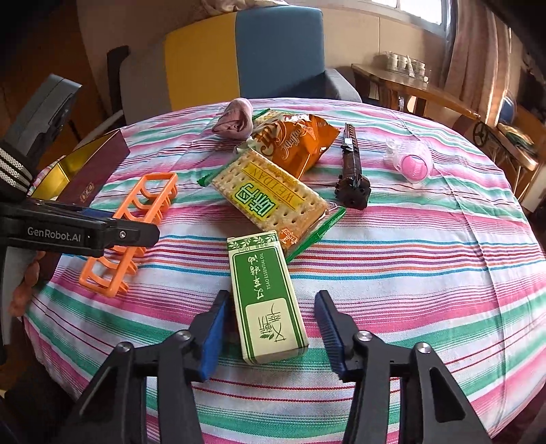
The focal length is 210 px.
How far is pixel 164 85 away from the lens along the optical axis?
0.737 meters

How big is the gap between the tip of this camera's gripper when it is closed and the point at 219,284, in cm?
3.8

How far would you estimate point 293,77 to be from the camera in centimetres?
69.0

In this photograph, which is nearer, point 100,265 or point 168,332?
point 168,332

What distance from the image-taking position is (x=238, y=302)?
0.325 feet

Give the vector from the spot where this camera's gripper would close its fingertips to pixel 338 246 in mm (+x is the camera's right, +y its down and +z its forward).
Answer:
(48, -32, 22)

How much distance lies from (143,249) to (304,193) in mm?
142

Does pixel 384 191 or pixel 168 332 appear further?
pixel 384 191

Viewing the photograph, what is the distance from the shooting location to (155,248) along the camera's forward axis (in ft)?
0.527

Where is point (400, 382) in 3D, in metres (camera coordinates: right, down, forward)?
(0.054, 0.059, 0.061)

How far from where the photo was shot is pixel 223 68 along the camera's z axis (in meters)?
0.681

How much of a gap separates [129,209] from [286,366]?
223 millimetres

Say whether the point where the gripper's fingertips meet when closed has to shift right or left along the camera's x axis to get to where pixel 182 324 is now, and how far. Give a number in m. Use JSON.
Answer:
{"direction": "left", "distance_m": 0.060}

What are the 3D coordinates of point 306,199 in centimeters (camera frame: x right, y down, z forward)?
(2.4, -2.8, 14.3)

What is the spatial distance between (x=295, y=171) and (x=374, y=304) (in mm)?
123

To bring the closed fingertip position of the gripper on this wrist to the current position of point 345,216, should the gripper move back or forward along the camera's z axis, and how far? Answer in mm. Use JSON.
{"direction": "forward", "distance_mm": 39}

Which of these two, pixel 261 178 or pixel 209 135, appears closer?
pixel 261 178

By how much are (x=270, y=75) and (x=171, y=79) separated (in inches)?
19.44

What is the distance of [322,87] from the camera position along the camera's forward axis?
2.314 feet

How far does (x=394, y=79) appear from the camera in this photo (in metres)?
0.523

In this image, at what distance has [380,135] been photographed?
25.4 centimetres

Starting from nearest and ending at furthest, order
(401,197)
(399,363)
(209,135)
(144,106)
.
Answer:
1. (399,363)
2. (401,197)
3. (209,135)
4. (144,106)

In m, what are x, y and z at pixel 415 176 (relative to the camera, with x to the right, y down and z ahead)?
(0.153, -0.069, 0.180)

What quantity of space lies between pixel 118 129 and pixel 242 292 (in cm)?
37.2

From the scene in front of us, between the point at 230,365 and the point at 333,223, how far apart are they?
0.117m

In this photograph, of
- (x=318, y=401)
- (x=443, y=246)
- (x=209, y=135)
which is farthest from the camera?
(x=209, y=135)

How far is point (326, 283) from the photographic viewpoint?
0.133 m
